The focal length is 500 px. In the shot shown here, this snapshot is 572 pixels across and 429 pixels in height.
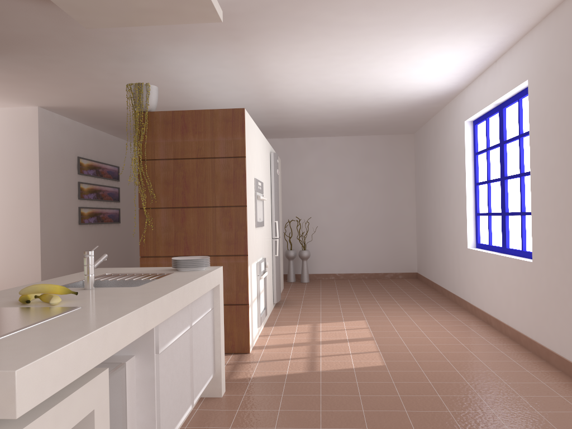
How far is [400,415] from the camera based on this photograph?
8.93 ft

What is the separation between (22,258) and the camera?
595cm

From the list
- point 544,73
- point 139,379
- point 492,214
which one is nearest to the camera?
point 139,379

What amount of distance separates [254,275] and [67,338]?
314 centimetres

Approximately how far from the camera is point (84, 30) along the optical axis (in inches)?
142

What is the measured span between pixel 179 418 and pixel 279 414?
69 centimetres

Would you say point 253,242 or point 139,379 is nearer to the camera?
point 139,379

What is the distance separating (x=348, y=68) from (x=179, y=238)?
2.25m

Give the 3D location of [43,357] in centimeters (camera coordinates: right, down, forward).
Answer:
(-55, 32, 112)

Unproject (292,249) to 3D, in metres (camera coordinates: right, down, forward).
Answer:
(0.12, 0.61, 8.52)

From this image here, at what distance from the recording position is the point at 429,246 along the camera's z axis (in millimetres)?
7533

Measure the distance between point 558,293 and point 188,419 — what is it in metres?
2.61

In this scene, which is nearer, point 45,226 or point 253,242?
point 253,242

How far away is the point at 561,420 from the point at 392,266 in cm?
601

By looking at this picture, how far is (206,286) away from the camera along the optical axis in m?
2.72

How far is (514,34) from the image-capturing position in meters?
3.90

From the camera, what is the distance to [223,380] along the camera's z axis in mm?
3099

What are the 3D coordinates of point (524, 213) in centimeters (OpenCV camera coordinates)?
(204, -1, 424)

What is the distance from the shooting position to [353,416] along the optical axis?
271 cm

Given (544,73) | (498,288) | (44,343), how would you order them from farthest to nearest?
(498,288) > (544,73) > (44,343)

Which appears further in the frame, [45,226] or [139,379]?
[45,226]

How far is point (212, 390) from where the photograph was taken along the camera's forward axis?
120 inches

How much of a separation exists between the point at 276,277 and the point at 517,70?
3445 millimetres
